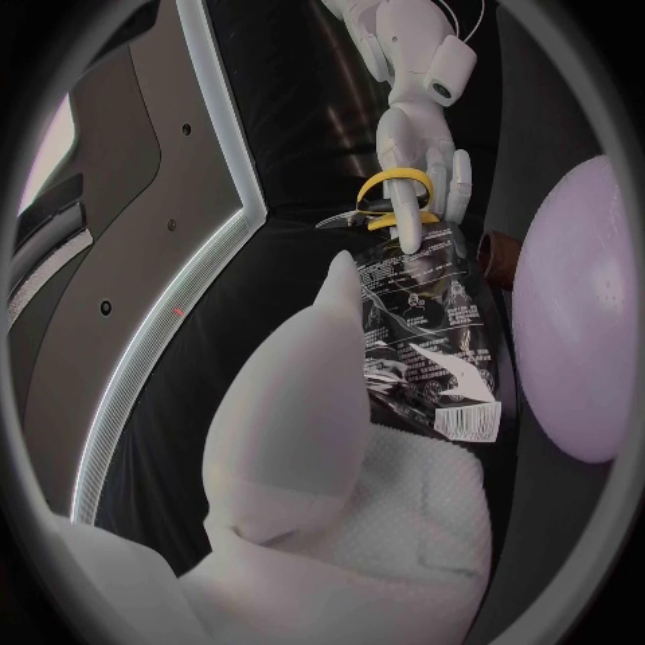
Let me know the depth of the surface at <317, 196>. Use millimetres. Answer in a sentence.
In this image, the depth of the surface at <317, 196> is roughly 1304 millimeters.

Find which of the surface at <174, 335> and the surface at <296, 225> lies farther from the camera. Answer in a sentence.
Between the surface at <174, 335> and the surface at <296, 225>, the one lying at greater depth is the surface at <296, 225>.

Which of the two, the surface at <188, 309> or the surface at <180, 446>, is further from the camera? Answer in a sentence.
In terms of distance to the camera, between the surface at <188, 309> and the surface at <180, 446> the larger belongs to the surface at <188, 309>.

